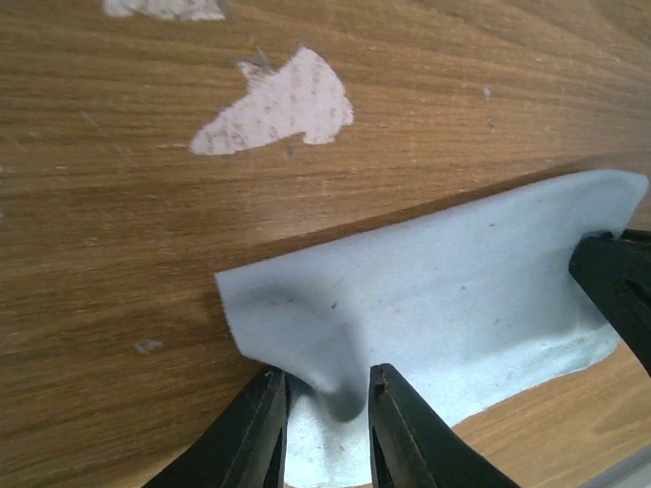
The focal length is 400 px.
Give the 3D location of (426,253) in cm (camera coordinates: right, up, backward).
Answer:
(2.6, -0.1, -10.3)

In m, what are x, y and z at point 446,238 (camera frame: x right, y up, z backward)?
(0.032, 0.003, -0.104)

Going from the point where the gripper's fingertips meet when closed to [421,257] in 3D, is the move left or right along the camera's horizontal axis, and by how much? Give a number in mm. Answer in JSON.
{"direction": "right", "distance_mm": 24}

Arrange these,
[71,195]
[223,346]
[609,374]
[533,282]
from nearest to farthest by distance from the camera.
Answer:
[71,195] < [223,346] < [533,282] < [609,374]

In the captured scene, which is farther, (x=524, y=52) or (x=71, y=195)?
(x=524, y=52)

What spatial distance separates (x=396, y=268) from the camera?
0.100m

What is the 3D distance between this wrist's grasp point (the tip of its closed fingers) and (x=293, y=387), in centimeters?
0.8

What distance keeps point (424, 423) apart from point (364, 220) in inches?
1.86

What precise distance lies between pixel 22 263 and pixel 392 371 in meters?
0.073

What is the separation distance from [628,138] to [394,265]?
0.323 ft

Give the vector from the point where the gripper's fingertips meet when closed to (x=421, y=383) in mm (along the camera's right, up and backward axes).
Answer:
(28, -5, -21)

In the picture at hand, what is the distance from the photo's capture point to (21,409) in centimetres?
7.4

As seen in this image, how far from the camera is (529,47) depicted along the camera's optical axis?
102 mm

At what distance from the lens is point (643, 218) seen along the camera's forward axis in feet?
0.488

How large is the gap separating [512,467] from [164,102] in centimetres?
17.6

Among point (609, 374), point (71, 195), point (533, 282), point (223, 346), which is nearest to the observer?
point (71, 195)

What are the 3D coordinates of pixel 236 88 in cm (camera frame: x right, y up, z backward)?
(-1.6, 3.0, -7.4)

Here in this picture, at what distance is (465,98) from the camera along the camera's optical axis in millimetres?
98

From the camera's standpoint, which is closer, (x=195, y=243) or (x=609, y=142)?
(x=195, y=243)

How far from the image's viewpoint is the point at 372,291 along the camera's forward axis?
0.099 metres

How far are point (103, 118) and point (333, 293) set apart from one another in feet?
0.190

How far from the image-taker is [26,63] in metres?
0.060

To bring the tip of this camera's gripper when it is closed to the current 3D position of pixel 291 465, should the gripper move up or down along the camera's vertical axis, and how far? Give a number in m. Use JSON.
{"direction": "down", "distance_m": 0.022}

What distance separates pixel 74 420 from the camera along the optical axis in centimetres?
7.8

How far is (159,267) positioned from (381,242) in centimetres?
5.0

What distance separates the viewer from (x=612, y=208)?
5.01 inches

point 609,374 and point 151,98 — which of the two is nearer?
point 151,98
